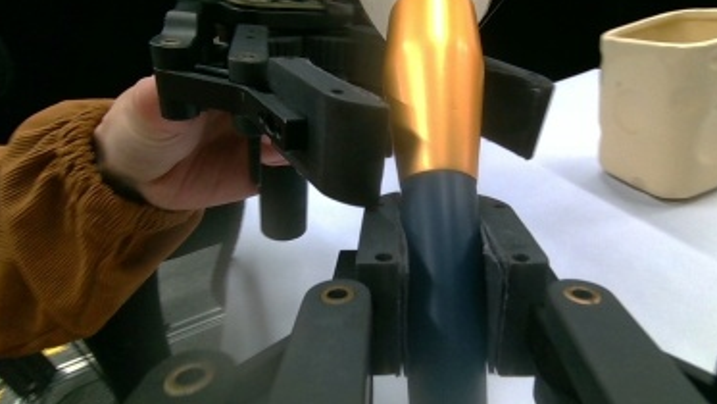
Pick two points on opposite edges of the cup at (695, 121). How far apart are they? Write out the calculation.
Physical span ~ 13.3 cm
Edge pixels: (695, 10), (695, 195)
Span in pixels = 195 - 10 = 185 px
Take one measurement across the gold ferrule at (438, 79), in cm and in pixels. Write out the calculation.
Physical span ~ 2.1 cm
Edge pixels: (385, 79), (483, 79)
Span in pixels = 483 - 385 = 98 px
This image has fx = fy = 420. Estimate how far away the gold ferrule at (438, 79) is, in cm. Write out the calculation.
Depth = focal length * physical span / span in pixels = 420 * 2.1 / 98 = 9.0 cm
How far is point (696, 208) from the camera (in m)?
0.278
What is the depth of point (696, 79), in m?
0.241
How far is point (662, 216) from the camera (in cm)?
27.8
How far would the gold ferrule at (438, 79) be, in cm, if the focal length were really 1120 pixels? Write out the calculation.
Depth = focal length * physical span / span in pixels = 1120 * 2.1 / 98 = 24.0 cm
